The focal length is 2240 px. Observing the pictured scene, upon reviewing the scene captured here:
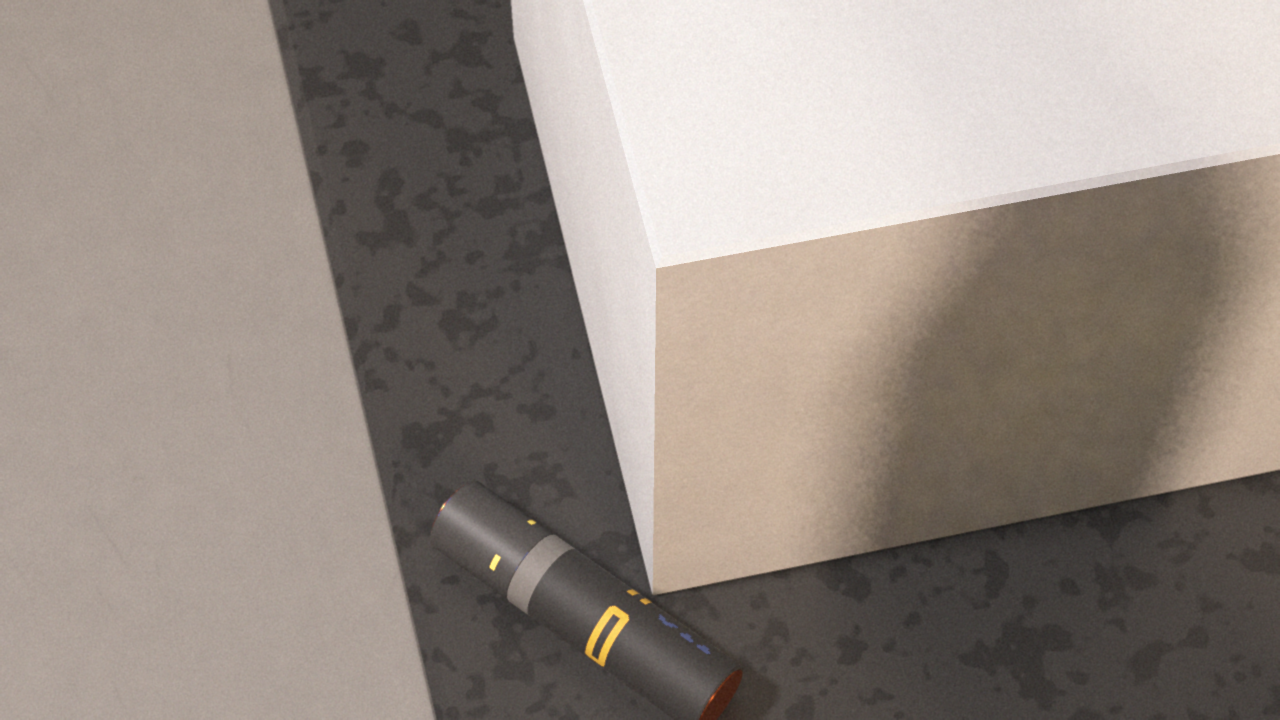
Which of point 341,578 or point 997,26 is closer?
point 997,26

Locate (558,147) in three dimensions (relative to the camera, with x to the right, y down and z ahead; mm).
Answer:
(-11, -29, 309)

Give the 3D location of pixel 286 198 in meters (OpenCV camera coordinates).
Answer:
(-0.187, -0.085, 1.186)

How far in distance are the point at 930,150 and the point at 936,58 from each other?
0.041 ft

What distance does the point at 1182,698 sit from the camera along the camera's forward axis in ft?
0.947

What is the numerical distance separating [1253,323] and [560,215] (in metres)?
0.103

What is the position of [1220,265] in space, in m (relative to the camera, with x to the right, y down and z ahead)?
(0.066, -0.011, 0.256)

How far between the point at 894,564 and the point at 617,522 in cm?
3.8

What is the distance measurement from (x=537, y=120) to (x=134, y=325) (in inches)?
33.32

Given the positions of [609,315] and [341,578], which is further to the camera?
[341,578]

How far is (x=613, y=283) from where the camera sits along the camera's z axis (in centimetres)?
27.3

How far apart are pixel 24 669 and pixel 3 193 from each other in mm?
278

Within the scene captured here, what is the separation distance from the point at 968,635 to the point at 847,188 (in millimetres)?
82

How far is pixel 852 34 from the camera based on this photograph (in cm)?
24.6

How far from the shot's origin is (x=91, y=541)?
1078 mm

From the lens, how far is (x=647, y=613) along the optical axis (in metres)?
0.284

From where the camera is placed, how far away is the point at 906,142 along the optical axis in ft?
0.782

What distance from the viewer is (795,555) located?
29.5cm

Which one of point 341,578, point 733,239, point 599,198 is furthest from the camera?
point 341,578

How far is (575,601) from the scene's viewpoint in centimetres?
28.5

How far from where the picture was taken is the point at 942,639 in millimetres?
293

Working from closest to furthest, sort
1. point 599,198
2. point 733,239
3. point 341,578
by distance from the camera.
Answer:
point 733,239, point 599,198, point 341,578

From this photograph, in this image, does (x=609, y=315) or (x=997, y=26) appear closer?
(x=997, y=26)
